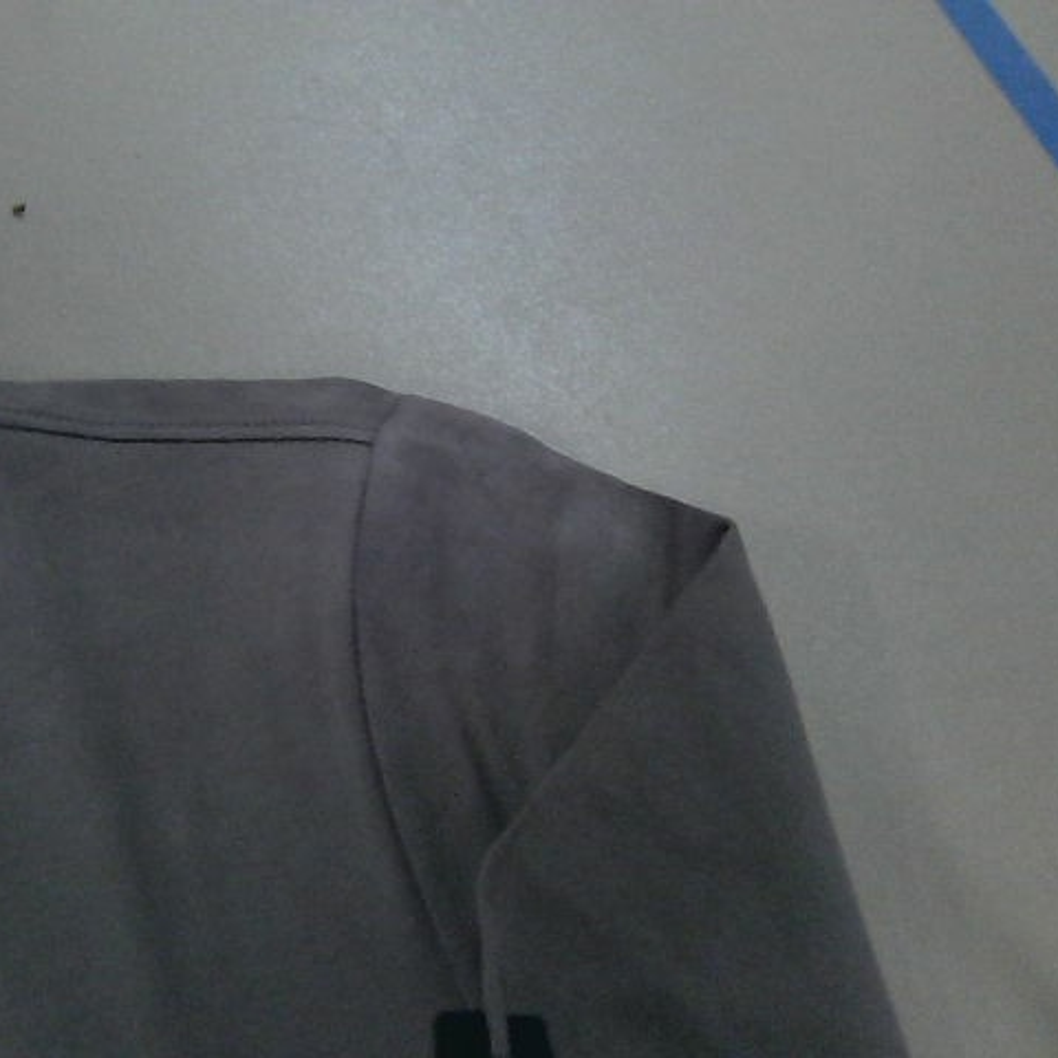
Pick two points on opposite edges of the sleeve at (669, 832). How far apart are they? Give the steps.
Real size ≈ 6.3 cm
Opposite edges: (476, 894), (818, 786)
Apparent size = √((818 - 476)² + (894 - 786)²) = 359 px
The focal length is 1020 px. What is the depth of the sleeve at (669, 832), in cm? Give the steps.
Depth = focal length · real size / apparent size = 1020 · 6.3 / 359 = 17.9 cm
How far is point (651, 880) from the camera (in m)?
0.18
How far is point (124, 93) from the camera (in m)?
0.25
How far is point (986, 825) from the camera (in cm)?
18.2
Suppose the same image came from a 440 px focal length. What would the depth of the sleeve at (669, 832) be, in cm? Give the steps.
Depth = focal length · real size / apparent size = 440 · 6.3 / 359 = 7.7 cm
